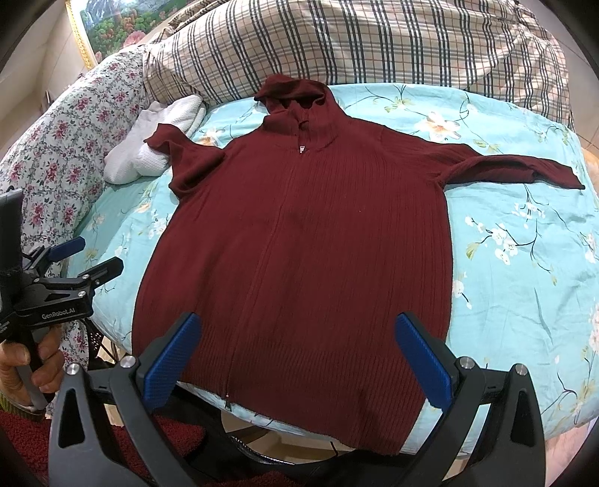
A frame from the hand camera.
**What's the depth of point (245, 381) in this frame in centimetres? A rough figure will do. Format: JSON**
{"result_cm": 21}

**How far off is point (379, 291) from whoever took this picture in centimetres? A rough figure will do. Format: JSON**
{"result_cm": 22}

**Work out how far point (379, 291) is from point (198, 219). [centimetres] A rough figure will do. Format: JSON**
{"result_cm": 32}

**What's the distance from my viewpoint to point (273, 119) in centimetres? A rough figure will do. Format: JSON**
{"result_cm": 47}

